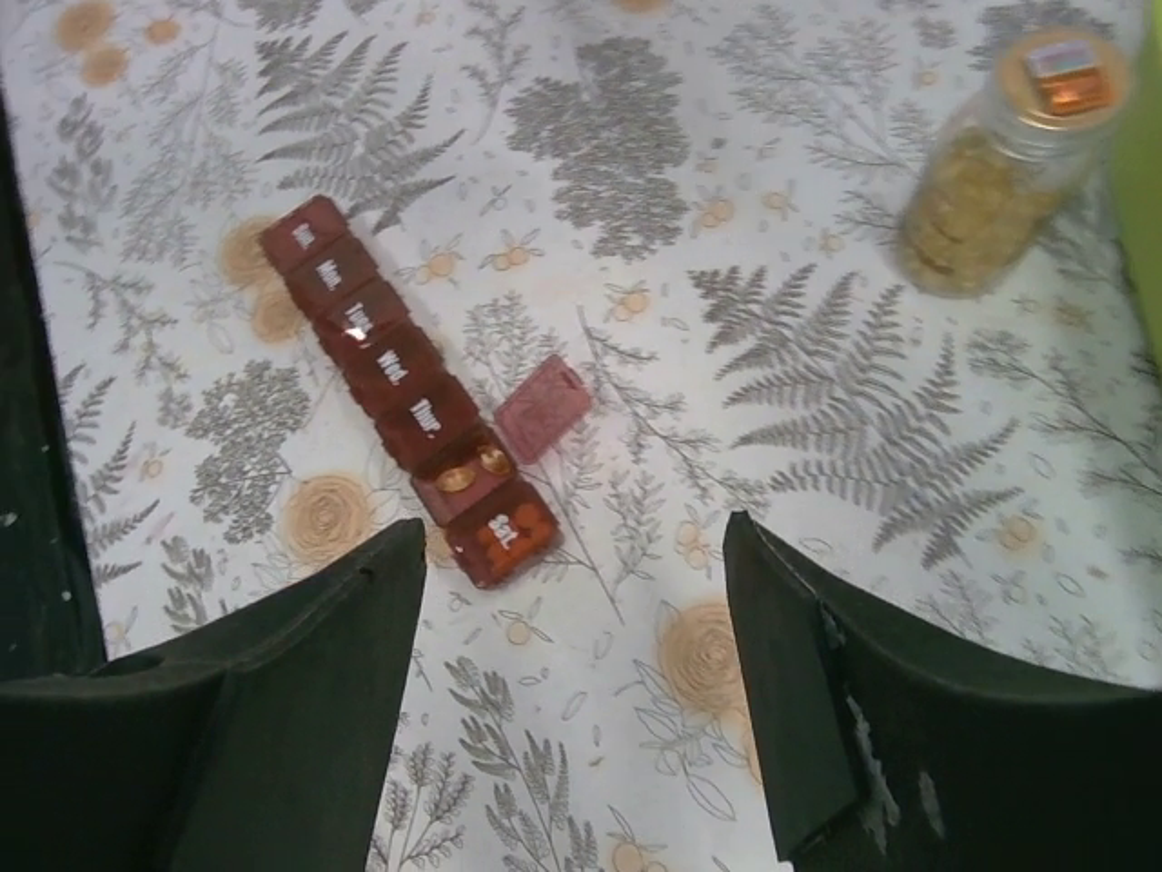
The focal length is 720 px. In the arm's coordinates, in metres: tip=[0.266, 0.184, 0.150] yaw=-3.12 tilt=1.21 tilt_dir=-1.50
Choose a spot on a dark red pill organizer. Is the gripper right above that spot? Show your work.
Dark red pill organizer: pixel (498, 525)
Where the gripper would land: (621, 608)
Gap right in the picture ~ -0.044 m
Gap up in the picture ~ 0.029 m
Picture right, in the arm's axes = (cos(yaw), sin(yaw)) = (cos(-3.12), sin(-3.12)) = (-1.000, -0.022)
Picture up, in the arm's axes = (-sin(yaw), cos(yaw)) = (0.022, -1.000)
Move = gap right * picture right + gap up * picture up = -0.044 * (-1.000, -0.022) + 0.029 * (0.022, -1.000) = (0.045, -0.028) m
Target = tip + move = (0.266, 0.184) + (0.045, -0.028) = (0.311, 0.156) m
Length of the move = sqrt(0.045**2 + (-0.028)**2) = 0.053 m
Lined up (within 0.02 m)? 0.053 >= 0.02, so no
